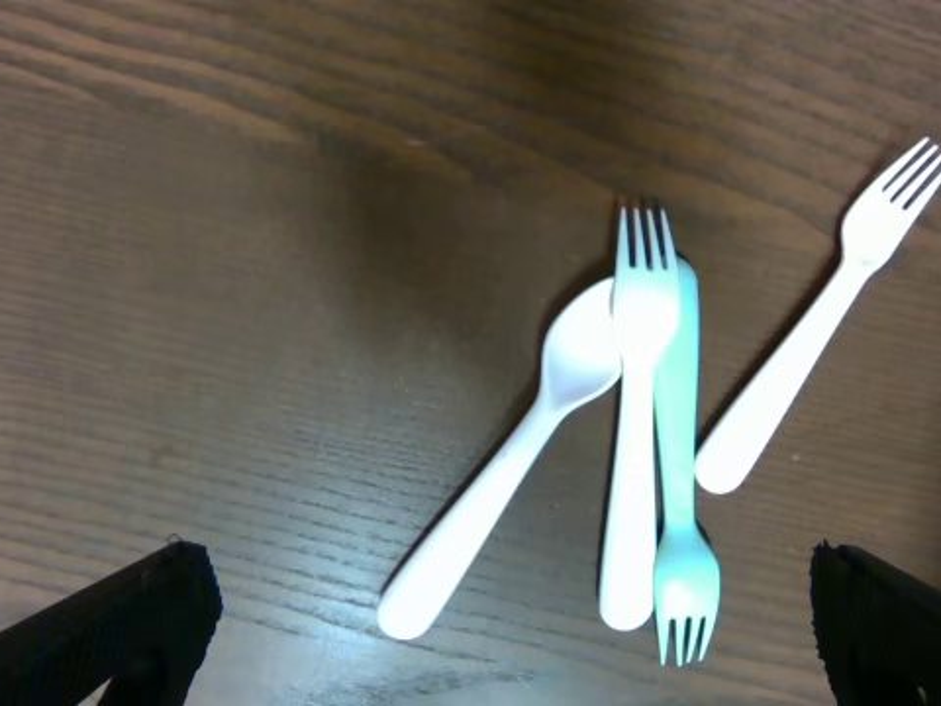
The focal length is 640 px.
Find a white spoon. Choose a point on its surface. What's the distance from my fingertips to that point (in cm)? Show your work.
Where the fingertips would meet: pixel (499, 579), depth ≈ 9.5 cm
White spoon: pixel (577, 353), depth ≈ 23.7 cm
Forward = object depth − fingertip depth = 23.7 − 9.5 = 14.2 cm
Right of the fingertips ≈ 2.7 cm
Down from the fingertips ≈ -3.4 cm
Straight-line distance = √(forward² + right² + down²) = √(14.2² + 2.7² + (-3.4)²) = 14.8 cm
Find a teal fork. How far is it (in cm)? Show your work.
Location: (687, 567)
Edges: (688, 263), (688, 661)
Apparent span = 661 − 263 = 398 px
Actual span ≈ 15.6 cm
Distance = focal length × actual span / apparent span = 640 × 15.6 / 398 = 25.1 cm
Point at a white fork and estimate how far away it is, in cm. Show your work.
Location: (883, 214)
Edges: (702, 484), (929, 145)
Apparent span = √((929 − 702)² + (484 − 145)²) = 408 px
Actual span ≈ 16.7 cm
Distance = focal length × actual span / apparent span = 640 × 16.7 / 408 = 26.2 cm
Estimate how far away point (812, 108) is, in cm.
25.4
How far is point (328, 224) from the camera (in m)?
0.23
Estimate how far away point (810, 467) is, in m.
0.26
